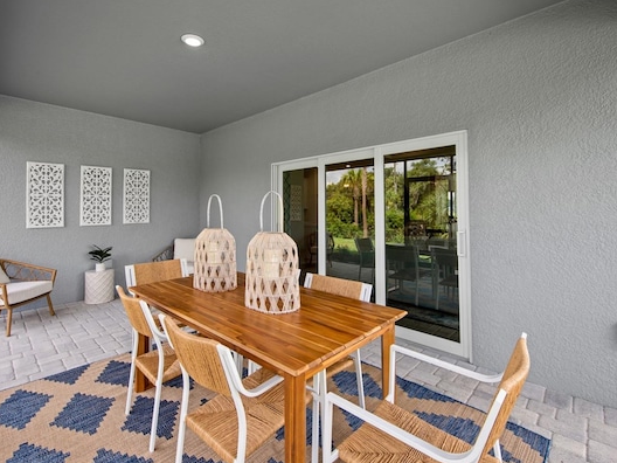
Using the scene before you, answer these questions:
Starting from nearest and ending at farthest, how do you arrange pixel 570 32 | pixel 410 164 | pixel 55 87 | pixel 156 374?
1. pixel 156 374
2. pixel 570 32
3. pixel 410 164
4. pixel 55 87

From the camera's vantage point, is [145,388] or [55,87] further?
[55,87]

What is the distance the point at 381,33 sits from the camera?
260 centimetres

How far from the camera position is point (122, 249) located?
509 centimetres

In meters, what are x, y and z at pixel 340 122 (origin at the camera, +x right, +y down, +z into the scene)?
(0.37, -1.25, 3.63)

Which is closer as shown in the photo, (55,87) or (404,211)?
(404,211)

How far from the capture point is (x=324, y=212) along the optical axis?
13.1 ft

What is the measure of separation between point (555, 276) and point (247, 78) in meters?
3.38

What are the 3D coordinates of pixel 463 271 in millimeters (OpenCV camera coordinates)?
(1346, 348, 2757)

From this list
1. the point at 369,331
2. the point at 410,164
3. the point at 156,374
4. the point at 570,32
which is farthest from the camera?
the point at 410,164

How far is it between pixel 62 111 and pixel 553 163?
577 cm

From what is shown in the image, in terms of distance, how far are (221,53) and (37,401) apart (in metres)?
3.09

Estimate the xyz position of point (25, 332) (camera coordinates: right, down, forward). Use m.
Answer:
(-3.09, 1.10, 3.51)

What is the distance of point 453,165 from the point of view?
283 centimetres

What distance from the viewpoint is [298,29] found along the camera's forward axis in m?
2.55

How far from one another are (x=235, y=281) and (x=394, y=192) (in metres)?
1.87

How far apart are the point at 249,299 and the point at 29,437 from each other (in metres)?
1.52

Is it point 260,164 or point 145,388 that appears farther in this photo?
point 260,164

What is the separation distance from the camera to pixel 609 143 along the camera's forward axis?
6.81ft

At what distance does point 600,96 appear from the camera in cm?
211

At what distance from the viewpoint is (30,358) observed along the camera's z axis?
9.53ft

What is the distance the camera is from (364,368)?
271cm

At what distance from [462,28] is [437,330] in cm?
261
